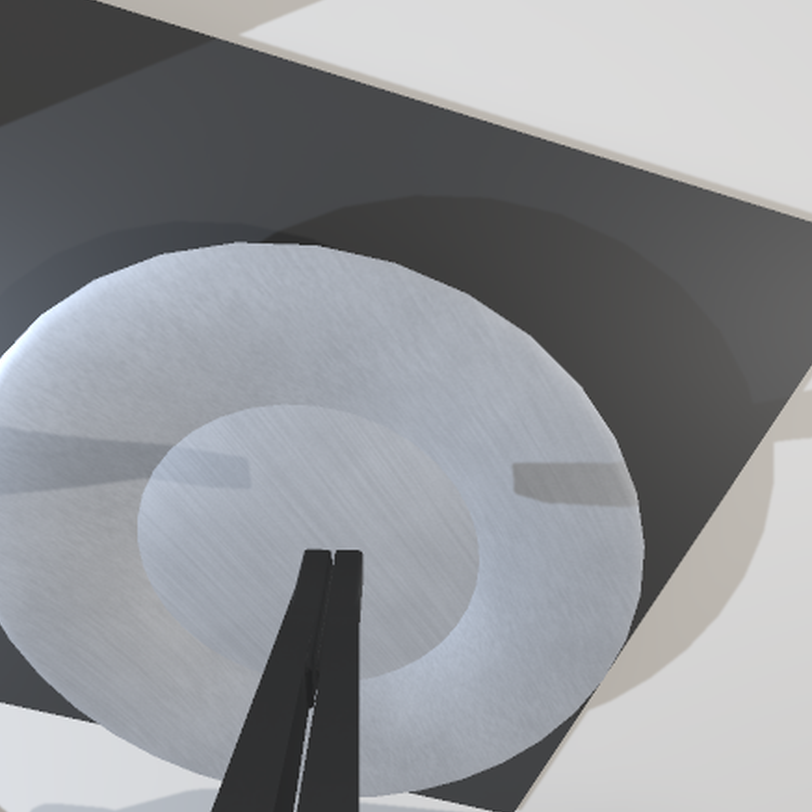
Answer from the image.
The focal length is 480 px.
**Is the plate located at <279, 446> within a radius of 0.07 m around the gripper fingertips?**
Yep

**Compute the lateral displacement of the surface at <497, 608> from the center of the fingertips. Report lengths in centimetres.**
right: 4.1

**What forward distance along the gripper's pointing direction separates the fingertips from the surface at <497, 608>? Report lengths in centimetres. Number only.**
2.4

